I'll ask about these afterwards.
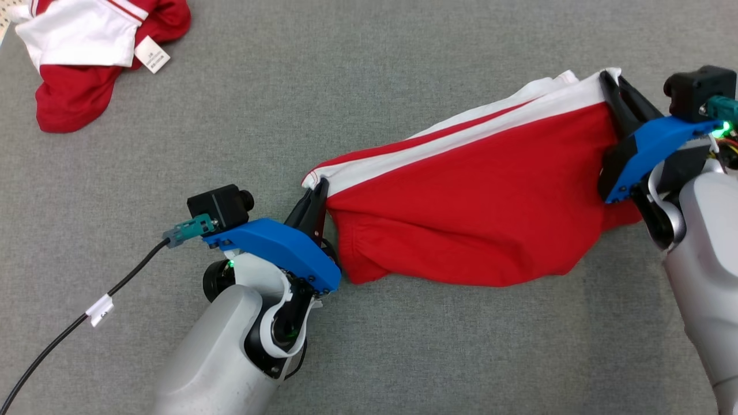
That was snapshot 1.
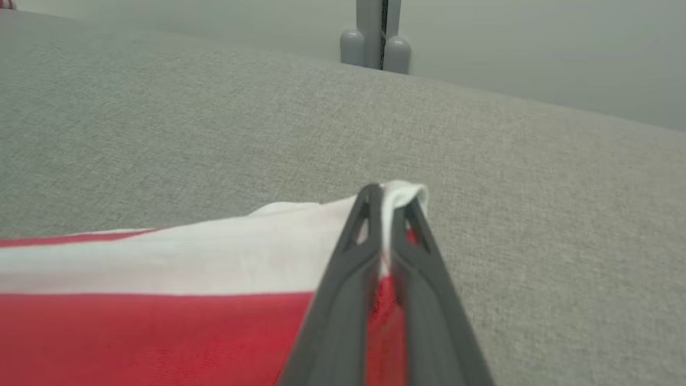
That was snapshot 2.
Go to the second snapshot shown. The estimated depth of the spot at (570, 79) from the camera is 475 millimeters.
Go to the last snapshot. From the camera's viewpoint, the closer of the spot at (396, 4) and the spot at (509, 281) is the spot at (509, 281).
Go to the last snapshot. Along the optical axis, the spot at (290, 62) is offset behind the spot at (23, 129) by 51 millimeters.
